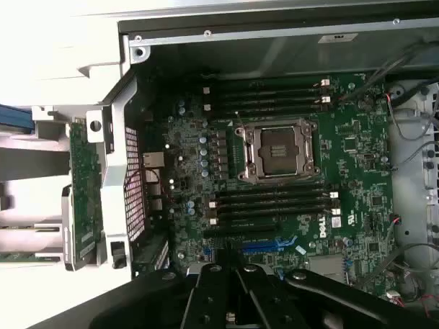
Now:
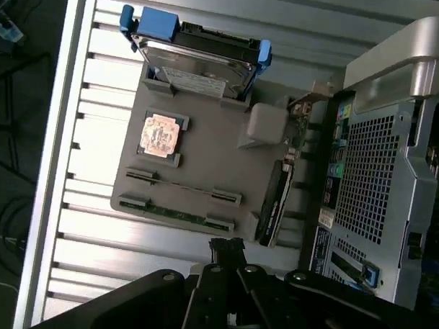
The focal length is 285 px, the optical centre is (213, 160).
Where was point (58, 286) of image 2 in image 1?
out of view
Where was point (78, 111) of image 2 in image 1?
out of view
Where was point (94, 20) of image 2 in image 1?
out of view
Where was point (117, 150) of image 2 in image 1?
out of view
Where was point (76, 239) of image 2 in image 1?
out of view
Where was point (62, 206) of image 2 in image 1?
out of view
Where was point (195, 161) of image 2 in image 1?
[20, 200]
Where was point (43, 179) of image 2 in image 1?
out of view
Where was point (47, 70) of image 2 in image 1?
out of view
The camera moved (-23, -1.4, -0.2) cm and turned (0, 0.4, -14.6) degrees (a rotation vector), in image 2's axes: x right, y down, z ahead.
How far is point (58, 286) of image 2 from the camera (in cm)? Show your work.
Same point in image 1: out of view, so can't triangulate
Estimated depth ≈ 36.7 cm
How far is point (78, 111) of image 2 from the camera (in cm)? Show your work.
Same point in image 1: out of view, so can't triangulate
Estimated depth ≈ 36.5 cm
